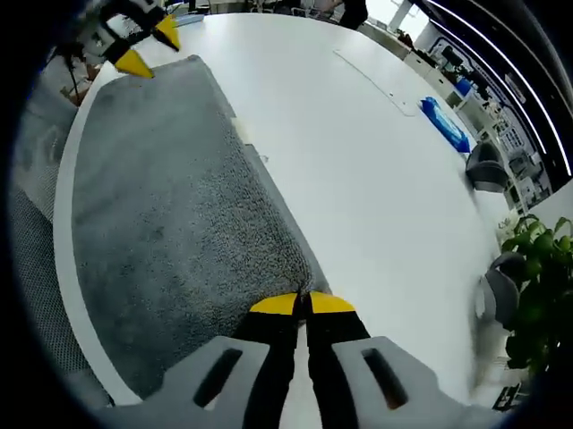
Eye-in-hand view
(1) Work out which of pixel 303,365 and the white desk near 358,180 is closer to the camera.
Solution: pixel 303,365
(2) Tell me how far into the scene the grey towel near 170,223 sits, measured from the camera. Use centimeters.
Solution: 11.0 centimeters
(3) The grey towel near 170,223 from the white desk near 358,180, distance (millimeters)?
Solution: 167 millimeters
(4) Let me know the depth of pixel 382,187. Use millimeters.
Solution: 185 millimeters
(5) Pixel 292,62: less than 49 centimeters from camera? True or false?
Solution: true
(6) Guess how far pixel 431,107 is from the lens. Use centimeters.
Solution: 32.1 centimeters
